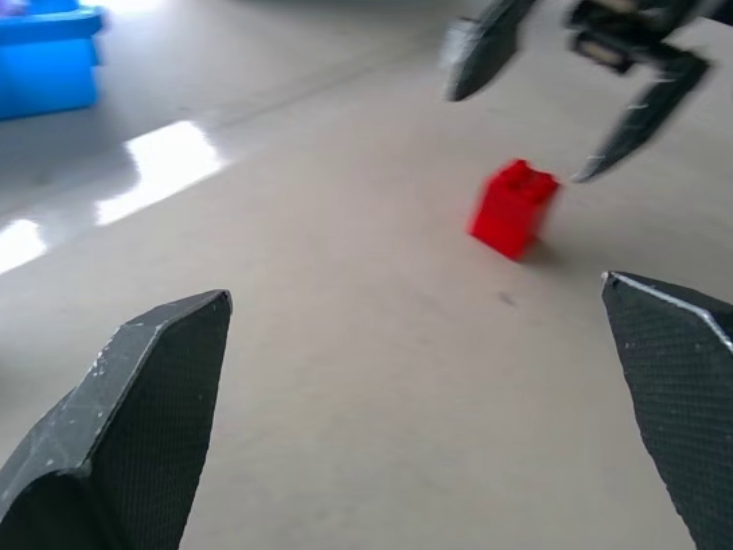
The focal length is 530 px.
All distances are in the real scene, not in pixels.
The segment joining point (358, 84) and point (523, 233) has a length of 19 cm.
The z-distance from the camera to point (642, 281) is 9 cm.
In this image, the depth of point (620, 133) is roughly 24 cm.
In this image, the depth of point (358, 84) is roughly 37 cm.
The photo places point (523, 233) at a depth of 25 cm.
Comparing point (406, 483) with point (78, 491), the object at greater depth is point (406, 483).
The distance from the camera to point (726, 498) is 7 cm.
